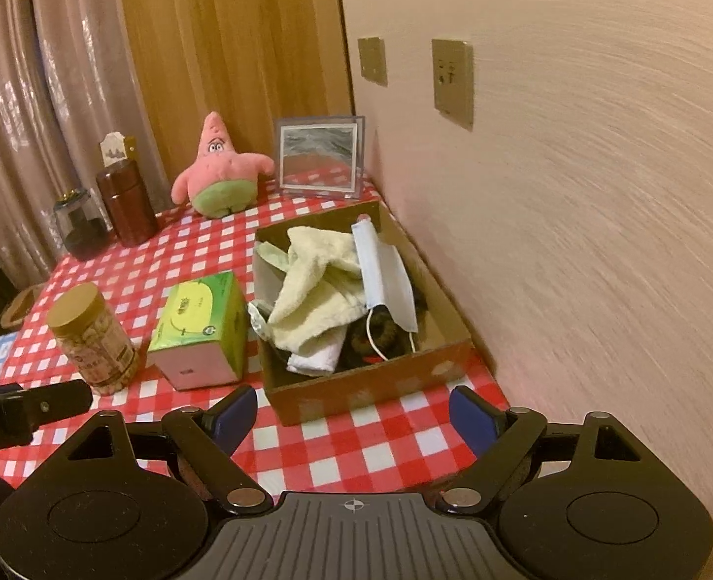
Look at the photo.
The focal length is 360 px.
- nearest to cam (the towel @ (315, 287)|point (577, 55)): point (577, 55)
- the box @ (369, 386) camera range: 35.2 centimetres
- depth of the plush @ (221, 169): 70.2 centimetres
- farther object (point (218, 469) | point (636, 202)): point (636, 202)
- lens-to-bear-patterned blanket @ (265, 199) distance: no bear-patterned blanket in this image
